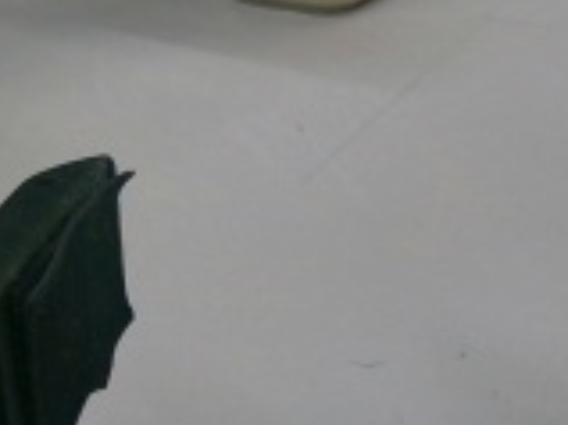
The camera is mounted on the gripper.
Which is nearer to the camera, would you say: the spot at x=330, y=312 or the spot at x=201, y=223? The spot at x=330, y=312 is closest.
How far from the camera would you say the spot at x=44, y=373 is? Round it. About 8 centimeters.
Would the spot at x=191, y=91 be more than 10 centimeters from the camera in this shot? Yep.
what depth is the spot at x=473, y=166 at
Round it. 24 centimeters.
